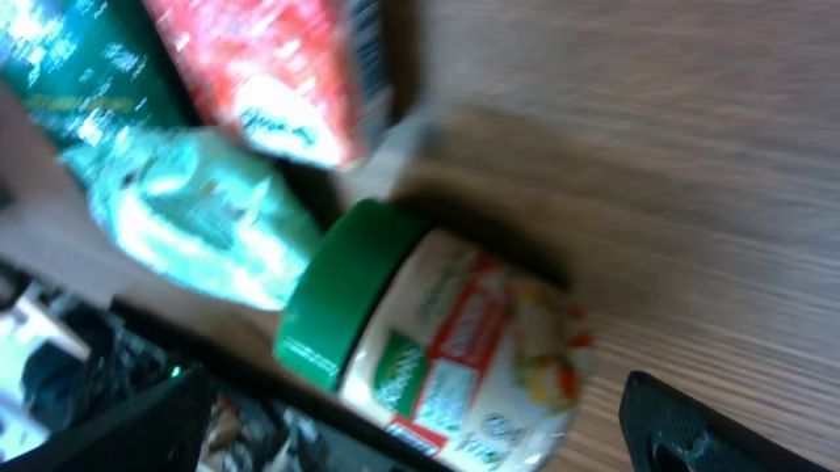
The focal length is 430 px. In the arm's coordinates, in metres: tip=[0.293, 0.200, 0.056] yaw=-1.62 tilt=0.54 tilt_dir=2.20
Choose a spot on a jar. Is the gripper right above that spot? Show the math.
Jar: pixel (444, 341)
Spot straight below the gripper: (506, 209)
Error right in the image ≈ -0.001 m
Error up in the image ≈ -0.008 m
Image right, in the arm's axes = (cos(yaw), sin(yaw)) = (cos(-1.62), sin(-1.62)) = (-0.049, -0.999)
Image up, in the arm's axes = (-sin(yaw), cos(yaw)) = (0.999, -0.049)
Move = error right * image right + error up * image up = -0.001 * (-0.049, -0.999) + (-0.008) * (0.999, -0.049) = (-0.008, 0.001) m
New position = tip + move = (0.293, 0.200) + (-0.008, 0.001) = (0.285, 0.201) m
Distance to move = sqrt((-0.008)^2 + 0.001^2) = 0.008 m
Lined up (within 0.02 m)? 0.008 < 0.02, so yes
